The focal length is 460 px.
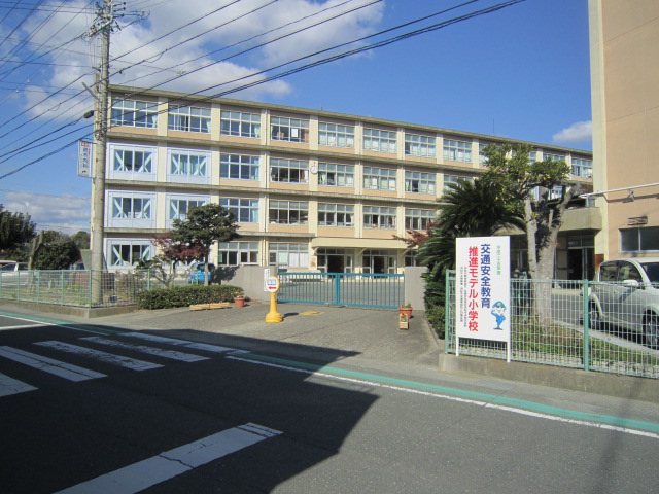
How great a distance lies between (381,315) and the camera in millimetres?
13984

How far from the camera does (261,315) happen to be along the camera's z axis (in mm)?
15227

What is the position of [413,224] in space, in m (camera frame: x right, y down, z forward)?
(8.51, -2.25, 46.72)

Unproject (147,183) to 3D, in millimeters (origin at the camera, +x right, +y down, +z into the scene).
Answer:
(-14552, -5070, 36875)

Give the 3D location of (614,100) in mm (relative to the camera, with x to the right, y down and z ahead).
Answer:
(12065, -6218, 19516)

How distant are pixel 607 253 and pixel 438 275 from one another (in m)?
13.0

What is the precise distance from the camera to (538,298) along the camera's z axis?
7.20 metres

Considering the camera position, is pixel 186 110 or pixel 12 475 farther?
pixel 186 110

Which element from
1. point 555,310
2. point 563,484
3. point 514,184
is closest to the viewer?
point 563,484

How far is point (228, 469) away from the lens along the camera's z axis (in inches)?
159

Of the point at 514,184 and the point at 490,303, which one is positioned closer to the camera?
the point at 490,303

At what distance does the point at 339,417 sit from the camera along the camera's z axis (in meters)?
5.52

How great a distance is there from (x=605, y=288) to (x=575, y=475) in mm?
3661

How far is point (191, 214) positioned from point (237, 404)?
14.8 m

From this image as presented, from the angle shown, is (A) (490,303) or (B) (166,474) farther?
(A) (490,303)

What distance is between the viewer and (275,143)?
134 feet

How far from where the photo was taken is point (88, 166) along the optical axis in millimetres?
18922

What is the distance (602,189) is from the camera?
65.5 feet

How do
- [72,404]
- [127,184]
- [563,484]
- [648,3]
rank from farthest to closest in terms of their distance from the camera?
[127,184], [648,3], [72,404], [563,484]

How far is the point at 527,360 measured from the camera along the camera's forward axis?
7.27m

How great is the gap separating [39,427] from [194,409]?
165 centimetres

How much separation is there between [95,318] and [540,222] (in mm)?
14808

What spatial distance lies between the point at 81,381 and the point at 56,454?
3.01m
